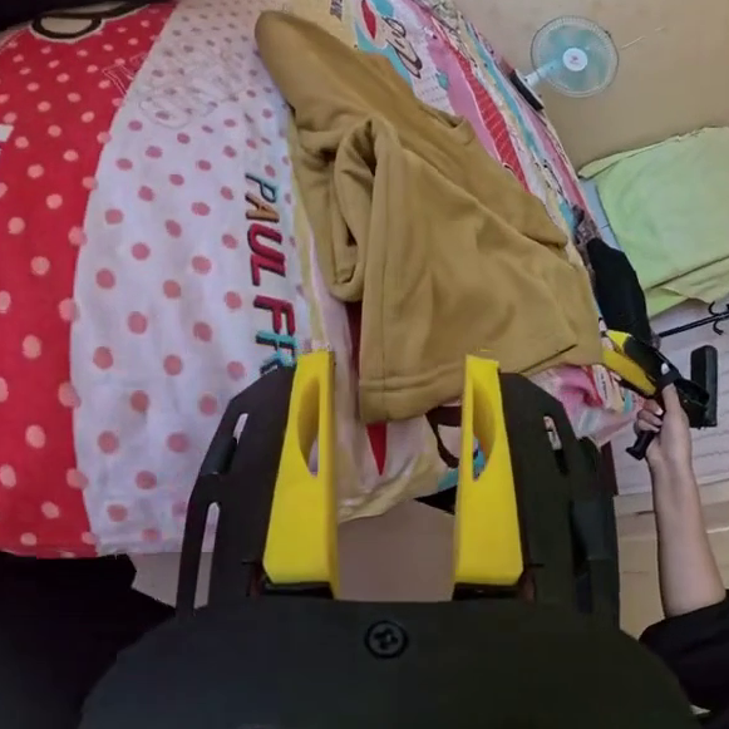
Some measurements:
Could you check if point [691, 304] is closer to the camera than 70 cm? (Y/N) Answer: N
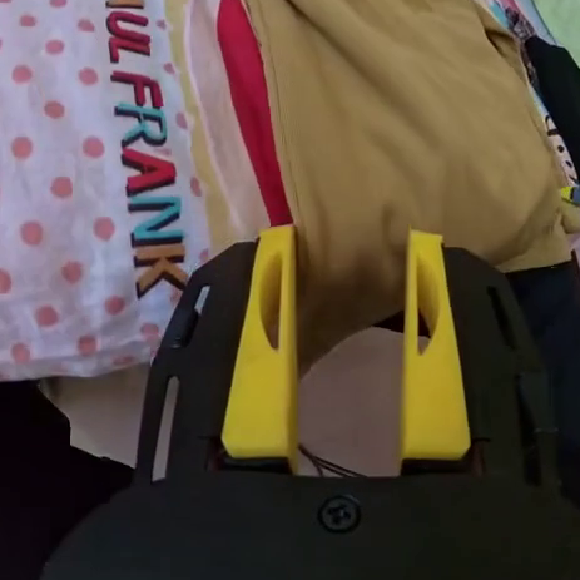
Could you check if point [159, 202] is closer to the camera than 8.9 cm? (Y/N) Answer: N
